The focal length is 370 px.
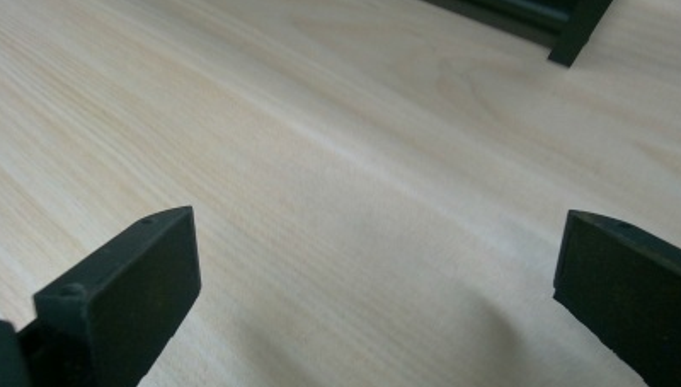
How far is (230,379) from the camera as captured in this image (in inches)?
5.35

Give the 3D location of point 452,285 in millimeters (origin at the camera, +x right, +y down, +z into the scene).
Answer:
(46, 38, 151)

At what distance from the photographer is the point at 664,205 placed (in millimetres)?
172

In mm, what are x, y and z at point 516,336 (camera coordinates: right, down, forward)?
(68, 56, 143)

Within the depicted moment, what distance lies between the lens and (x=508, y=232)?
0.16m

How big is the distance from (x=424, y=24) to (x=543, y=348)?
0.657 feet

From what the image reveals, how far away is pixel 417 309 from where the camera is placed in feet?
0.48

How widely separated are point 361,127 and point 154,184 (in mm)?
109

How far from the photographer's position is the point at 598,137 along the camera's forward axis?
193 millimetres

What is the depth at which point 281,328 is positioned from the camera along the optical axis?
0.14m

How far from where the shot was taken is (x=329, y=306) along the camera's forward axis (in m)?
0.15

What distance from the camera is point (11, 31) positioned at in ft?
0.78

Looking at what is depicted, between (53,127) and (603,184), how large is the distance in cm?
28.5

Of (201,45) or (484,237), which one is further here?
(201,45)

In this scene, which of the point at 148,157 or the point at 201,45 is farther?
the point at 201,45

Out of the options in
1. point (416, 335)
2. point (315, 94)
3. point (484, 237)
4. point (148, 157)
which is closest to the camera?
point (416, 335)

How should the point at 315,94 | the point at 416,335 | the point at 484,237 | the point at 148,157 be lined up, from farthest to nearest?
the point at 315,94 > the point at 148,157 > the point at 484,237 > the point at 416,335

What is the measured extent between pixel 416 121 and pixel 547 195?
7.4 cm

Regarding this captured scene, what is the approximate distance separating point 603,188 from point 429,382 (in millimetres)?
126

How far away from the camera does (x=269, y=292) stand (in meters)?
0.15

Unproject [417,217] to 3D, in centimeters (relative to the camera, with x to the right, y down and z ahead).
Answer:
(3.6, 1.1, 17.0)
